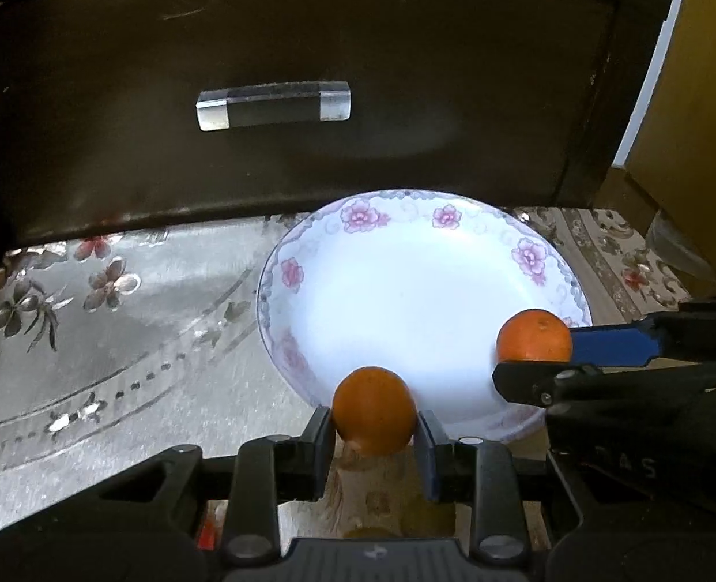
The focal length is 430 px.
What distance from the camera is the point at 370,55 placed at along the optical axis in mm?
228

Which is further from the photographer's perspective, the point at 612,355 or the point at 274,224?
the point at 274,224

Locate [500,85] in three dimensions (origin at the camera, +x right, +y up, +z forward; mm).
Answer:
(92, 138, 250)

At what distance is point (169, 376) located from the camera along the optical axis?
0.21 metres

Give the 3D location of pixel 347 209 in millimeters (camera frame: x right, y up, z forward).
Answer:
(-7, 52, 269)

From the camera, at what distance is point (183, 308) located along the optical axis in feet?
0.80

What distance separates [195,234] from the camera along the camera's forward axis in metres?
0.28

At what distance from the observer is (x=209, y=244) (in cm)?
27.7

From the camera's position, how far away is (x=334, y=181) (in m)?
0.29

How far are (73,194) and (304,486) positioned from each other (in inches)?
10.62

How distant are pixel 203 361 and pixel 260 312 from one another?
50 millimetres

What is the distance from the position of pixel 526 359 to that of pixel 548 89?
20.4 cm

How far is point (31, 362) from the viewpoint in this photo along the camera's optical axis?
0.681ft

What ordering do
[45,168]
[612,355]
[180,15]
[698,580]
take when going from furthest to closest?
[45,168], [180,15], [612,355], [698,580]

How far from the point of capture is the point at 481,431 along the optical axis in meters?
0.18

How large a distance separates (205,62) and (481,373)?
23.4cm

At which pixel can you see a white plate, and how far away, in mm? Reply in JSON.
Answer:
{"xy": [428, 230], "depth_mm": 280}

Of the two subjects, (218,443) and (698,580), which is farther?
(218,443)

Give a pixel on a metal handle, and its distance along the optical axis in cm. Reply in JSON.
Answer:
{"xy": [274, 105], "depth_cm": 22.4}
